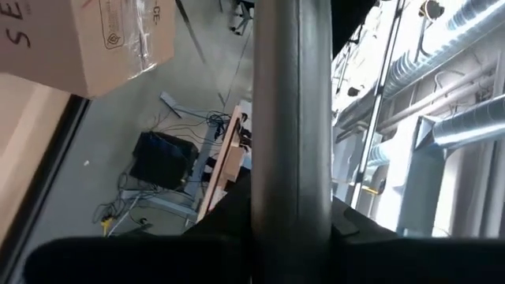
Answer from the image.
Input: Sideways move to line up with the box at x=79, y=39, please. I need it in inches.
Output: Left 6.2in.
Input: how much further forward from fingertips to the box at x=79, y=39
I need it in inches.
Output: Roughly 5.3in.
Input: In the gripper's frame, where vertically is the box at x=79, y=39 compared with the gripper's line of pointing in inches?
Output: Up 2.3in.
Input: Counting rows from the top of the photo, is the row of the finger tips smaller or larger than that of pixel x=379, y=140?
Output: Larger.
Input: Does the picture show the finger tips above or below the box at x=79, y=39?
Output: Below.
